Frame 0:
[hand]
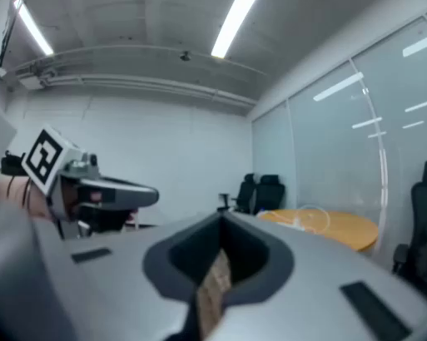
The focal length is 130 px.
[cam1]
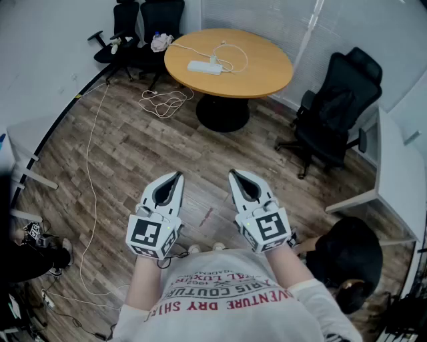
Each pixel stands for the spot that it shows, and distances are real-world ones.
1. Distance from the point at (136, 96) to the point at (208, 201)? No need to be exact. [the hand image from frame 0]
Roughly 2.8 metres.
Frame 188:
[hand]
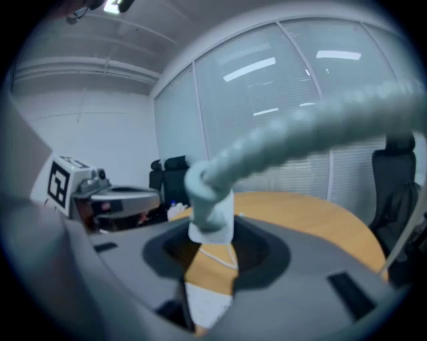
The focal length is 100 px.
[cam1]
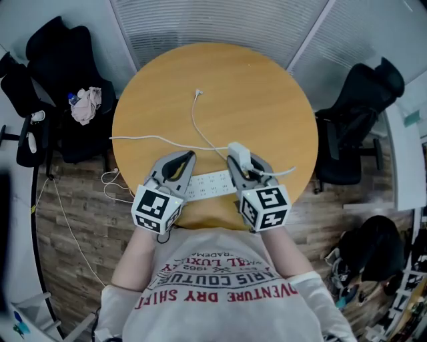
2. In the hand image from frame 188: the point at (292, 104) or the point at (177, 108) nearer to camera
The point at (292, 104), it seems.
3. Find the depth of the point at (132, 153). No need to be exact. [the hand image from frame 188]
It's about 1.4 metres away.
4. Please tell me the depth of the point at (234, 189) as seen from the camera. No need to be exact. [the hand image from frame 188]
1.0 metres from the camera.
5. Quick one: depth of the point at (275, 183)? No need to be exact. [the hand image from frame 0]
1.8 metres, roughly.
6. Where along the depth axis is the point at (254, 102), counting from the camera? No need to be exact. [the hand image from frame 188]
Depth: 0.7 metres.
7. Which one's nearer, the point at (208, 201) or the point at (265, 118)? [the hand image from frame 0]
I'd say the point at (265, 118).
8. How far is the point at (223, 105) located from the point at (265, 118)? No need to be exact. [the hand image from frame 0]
Roughly 1.1 metres in a straight line.
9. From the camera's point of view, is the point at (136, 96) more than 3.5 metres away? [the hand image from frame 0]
Nope
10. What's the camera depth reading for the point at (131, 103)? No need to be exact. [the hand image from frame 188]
1.3 metres.
